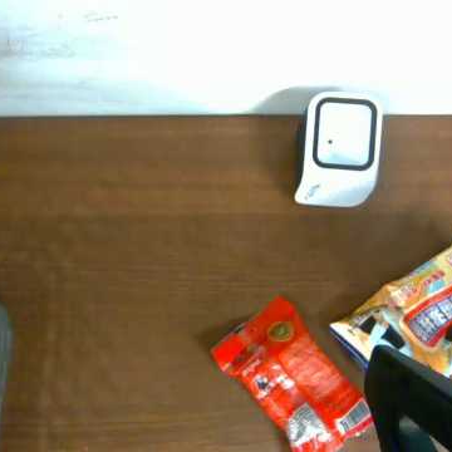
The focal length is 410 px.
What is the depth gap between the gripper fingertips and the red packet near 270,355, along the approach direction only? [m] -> Roughly 0.274 m
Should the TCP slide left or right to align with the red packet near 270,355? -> Right
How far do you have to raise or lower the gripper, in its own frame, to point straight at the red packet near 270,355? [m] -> 0.257 m down
